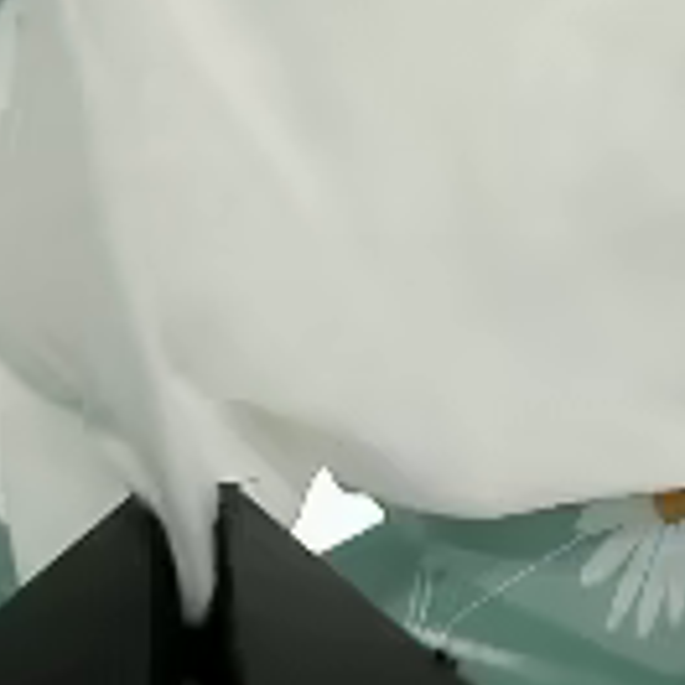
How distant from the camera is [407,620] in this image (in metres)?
0.38

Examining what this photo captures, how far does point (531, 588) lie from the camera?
41.8cm

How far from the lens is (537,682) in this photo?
43.2 cm

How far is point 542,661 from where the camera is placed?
1.414ft

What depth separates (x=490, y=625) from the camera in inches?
16.03

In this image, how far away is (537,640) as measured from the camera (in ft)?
1.40

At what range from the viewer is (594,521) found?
435 millimetres

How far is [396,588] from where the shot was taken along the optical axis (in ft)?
1.23
